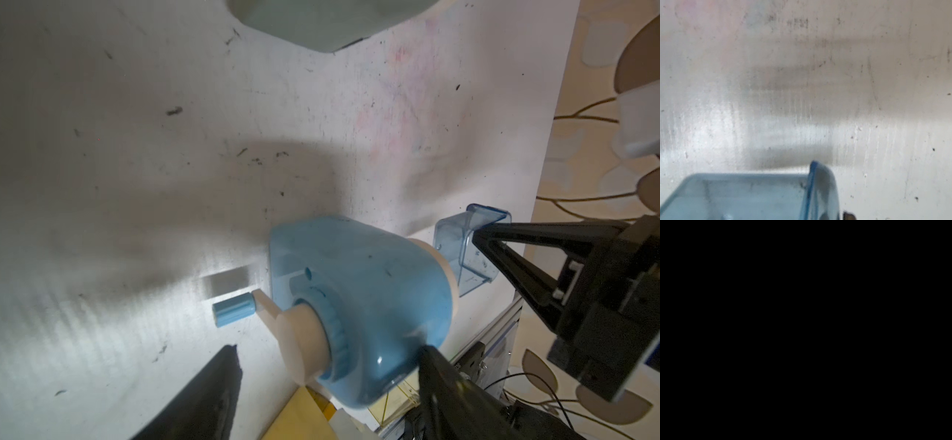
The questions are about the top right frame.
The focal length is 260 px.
Taking 30 centimetres as the threshold, is the surface at 894,149 beyond it from the camera?
A: Yes
B: No
B
I'd like the distance from the camera to the surface at 698,91.
A: 7 centimetres
B: 12 centimetres
B
Can you tell how far the surface at 847,13 is from the camera?
A: 24 centimetres
B: 11 centimetres
B
What is the distance between the camera and the surface at 700,7?
A: 11 centimetres
B: 8 centimetres
A
Where along the depth axis is the surface at 866,37, counting from the camera?
A: 12 centimetres
B: 6 centimetres
C: 23 centimetres
A
How far does the surface at 700,7 sit from the surface at 698,91?
A: 2 centimetres
B: 3 centimetres
B
What depth does the camera see the surface at 712,114 at?
A: 19 centimetres
B: 44 centimetres
C: 13 centimetres
D: 29 centimetres
C
